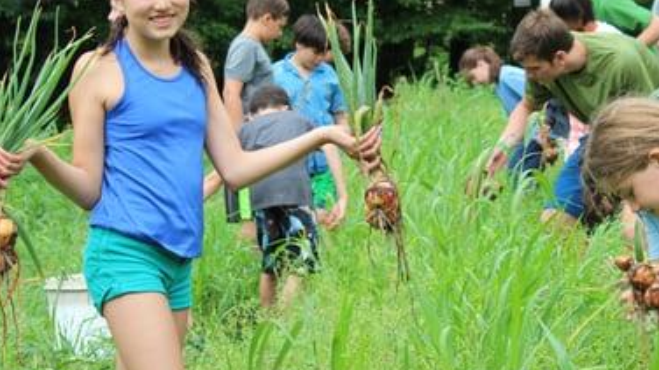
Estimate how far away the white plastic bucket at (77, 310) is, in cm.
640.6
